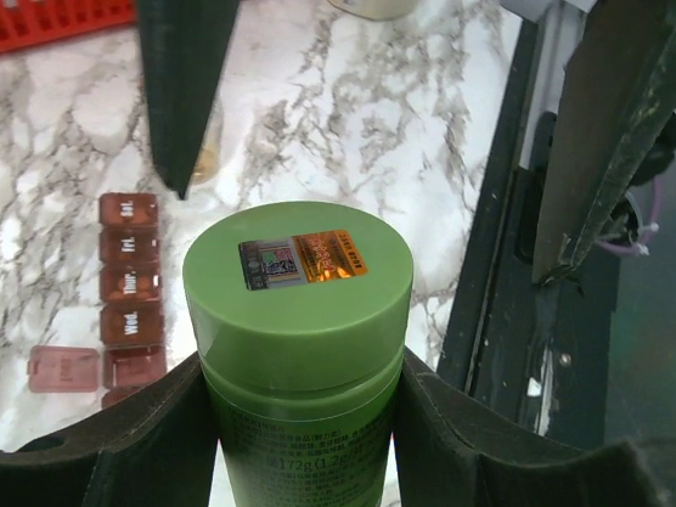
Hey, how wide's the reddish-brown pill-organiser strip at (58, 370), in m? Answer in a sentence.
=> Edge to edge, the reddish-brown pill-organiser strip at (58, 370) spans 0.026 meters.
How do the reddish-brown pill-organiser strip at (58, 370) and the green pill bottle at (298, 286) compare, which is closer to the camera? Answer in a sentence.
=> Looking at the reddish-brown pill-organiser strip at (58, 370) and the green pill bottle at (298, 286), what sits nearer the lens is the green pill bottle.
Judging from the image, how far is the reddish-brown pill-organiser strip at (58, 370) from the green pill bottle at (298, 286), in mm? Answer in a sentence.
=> The reddish-brown pill-organiser strip at (58, 370) and the green pill bottle at (298, 286) are 248 millimeters apart.
